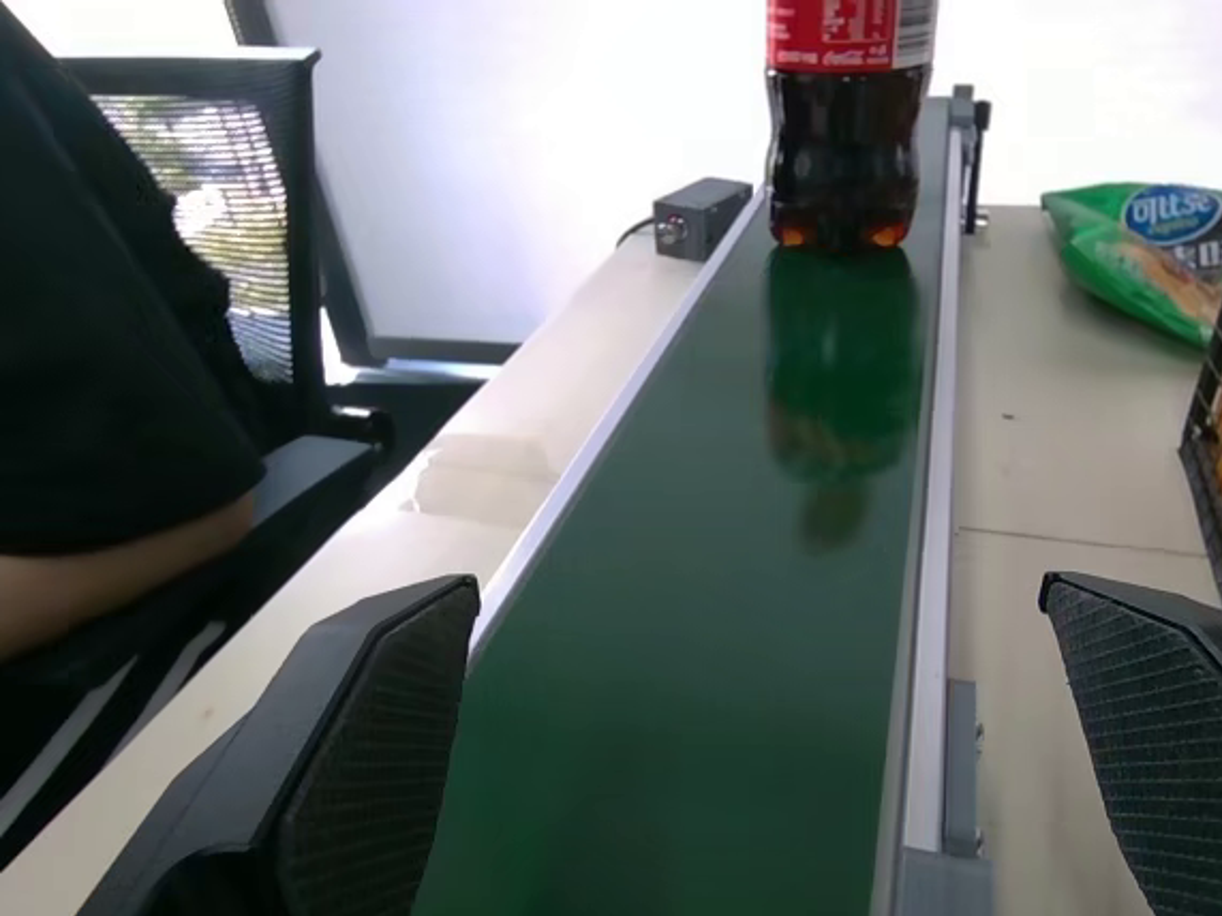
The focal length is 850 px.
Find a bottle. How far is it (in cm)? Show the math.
Position in the image: (848, 73)
Edges: (773, 126), (914, 126)
Span in the image = 914 - 773 = 141 px
Actual span ≈ 5.3 cm
Depth = focal length × actual span / span in the image = 850 × 5.3 / 141 = 32.0 cm
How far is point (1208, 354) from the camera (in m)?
0.32
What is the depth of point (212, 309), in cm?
69.1
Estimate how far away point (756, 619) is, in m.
0.16
